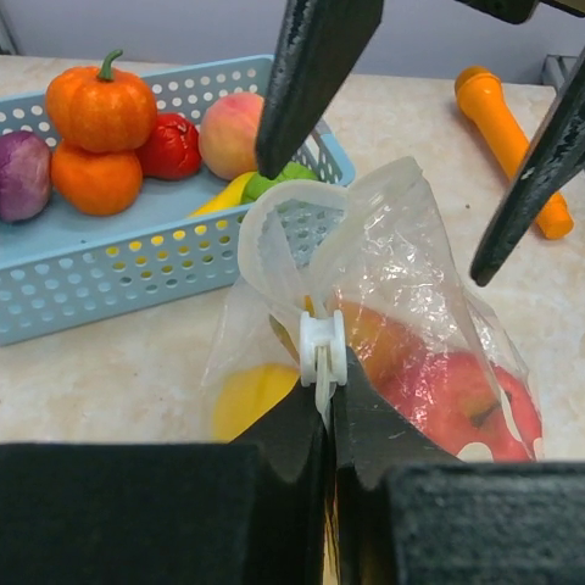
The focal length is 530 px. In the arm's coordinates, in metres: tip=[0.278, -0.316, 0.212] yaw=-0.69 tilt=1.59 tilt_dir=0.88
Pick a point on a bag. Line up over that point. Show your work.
Bag: pixel (460, 372)
Where the gripper would land: (345, 555)
Offset right in the image ≈ 0.049 m
Offset up in the image ≈ 0.033 m
Image right, in the arm's axes = (cos(yaw), sin(yaw)) = (cos(-0.69), sin(-0.69)) = (0.771, -0.637)
Image up, in the arm's axes = (-sin(yaw), cos(yaw)) = (0.637, 0.771)
Move = offset right × image right + offset up × image up = 0.049 × (0.771, -0.637) + 0.033 × (0.637, 0.771) = (0.059, -0.006) m
Goal = tip + move = (0.278, -0.316) + (0.059, -0.006) = (0.337, -0.322) m
Length of the move = √(0.059² + (-0.006)²) = 0.059 m
Lined up to begin with (within 0.02 m)? 0.059 ≥ 0.02, so no
